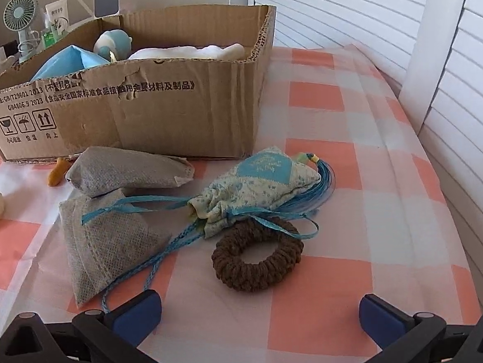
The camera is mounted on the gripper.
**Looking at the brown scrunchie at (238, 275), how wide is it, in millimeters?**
39mm.

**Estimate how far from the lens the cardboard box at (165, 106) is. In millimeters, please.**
179mm.

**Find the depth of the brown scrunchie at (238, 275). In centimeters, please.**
14cm.

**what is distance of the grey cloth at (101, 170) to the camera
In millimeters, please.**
163mm.

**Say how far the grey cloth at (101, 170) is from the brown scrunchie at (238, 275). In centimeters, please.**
10cm.

